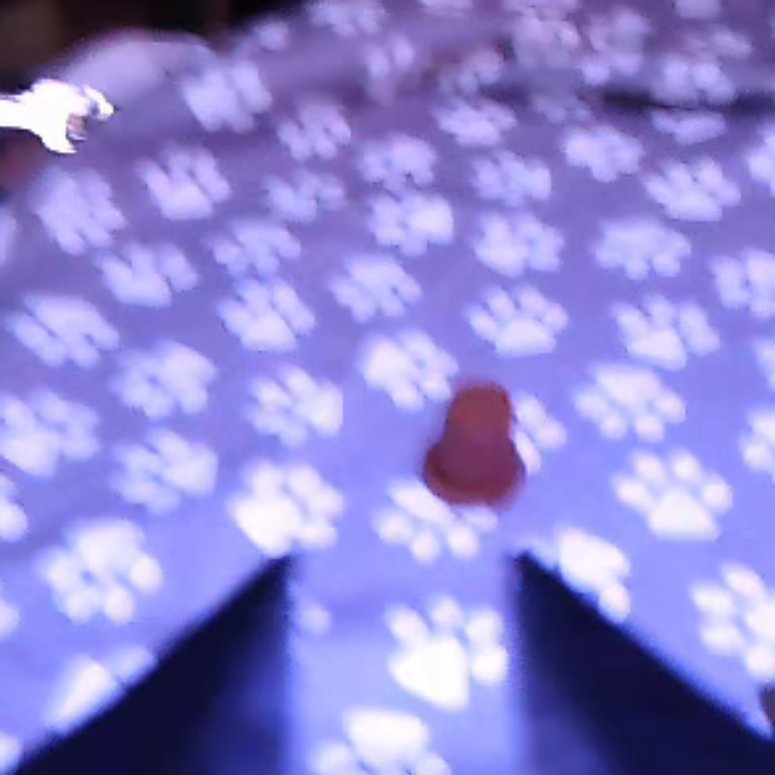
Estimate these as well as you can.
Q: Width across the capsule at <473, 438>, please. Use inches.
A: 1.0 in
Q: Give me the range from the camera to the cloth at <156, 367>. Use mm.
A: 409 mm
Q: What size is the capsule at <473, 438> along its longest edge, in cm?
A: 3.7 cm
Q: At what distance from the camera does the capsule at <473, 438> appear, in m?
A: 0.341 m
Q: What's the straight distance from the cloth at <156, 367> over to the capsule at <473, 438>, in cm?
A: 12.4 cm
